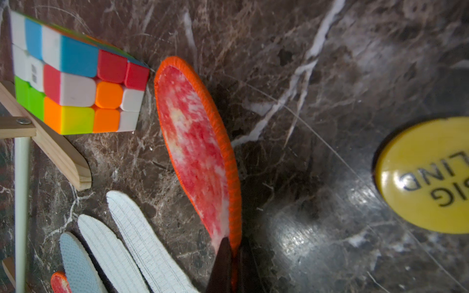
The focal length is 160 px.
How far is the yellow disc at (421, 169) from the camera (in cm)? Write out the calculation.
Real size ≈ 4.8 cm
Edges: (421, 123), (421, 227)
Apparent size = 227 − 123 = 104 px
Depth = focal length × real size ÷ apparent size = 160 × 4.8 ÷ 104 = 7.4 cm
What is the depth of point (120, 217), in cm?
18.6
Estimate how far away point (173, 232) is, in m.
0.158
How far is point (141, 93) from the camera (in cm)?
13.9
